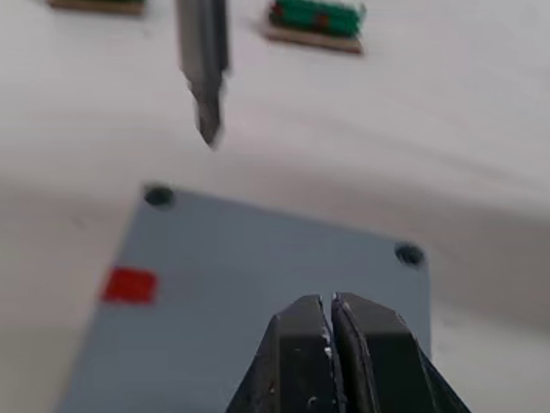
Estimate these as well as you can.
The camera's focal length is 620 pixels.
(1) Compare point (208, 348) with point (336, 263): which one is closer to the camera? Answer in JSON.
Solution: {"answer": "point (208, 348)"}
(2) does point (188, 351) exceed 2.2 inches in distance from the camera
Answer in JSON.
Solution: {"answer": true}
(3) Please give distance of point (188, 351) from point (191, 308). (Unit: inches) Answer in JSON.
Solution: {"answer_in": 0.4}
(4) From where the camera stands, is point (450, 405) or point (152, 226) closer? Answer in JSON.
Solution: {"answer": "point (450, 405)"}
